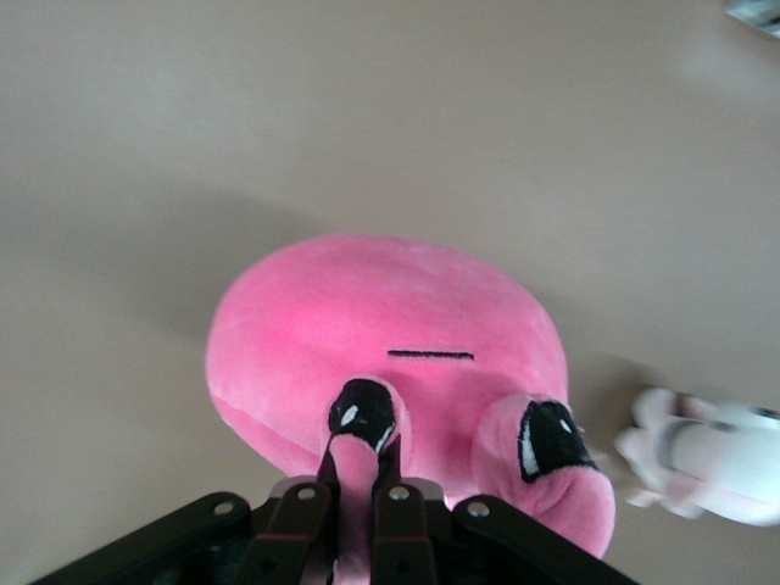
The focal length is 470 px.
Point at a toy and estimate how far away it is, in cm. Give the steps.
Pixel: (363, 340)
Endpoints: (225, 420), (566, 384)
Size in pixels = sqrt((566 - 225)**2 + (420 - 384)**2) = 343 px
Physical size ~ 14.5 cm
Depth = focal length * physical size / size in pixels = 470 * 14.5 / 343 = 19.9 cm
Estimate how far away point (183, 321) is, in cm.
50.6
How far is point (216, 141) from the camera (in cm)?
46.8
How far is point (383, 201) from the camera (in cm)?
49.4
